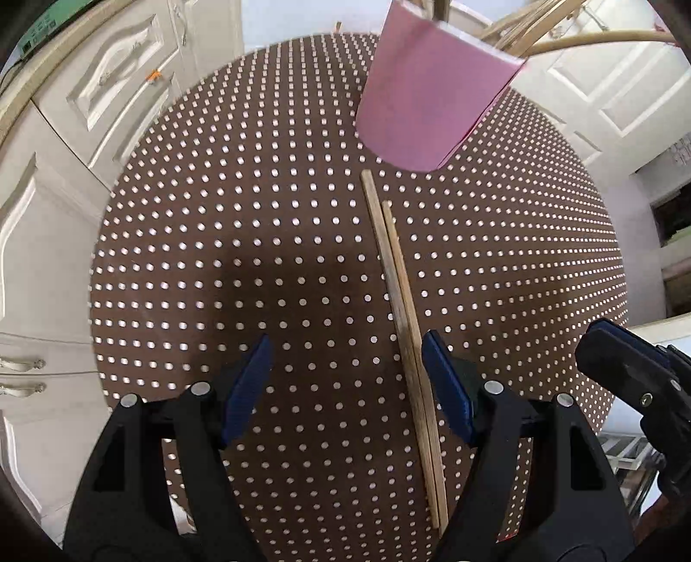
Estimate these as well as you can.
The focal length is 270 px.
| range to the pink cup at x=432, y=100 | 0.114 m |
| nearer of point x=538, y=135 and the round brown dotted table at x=215, y=259 | the round brown dotted table at x=215, y=259 |
| farther one between point x=372, y=152 and point x=328, y=446 | point x=372, y=152 |
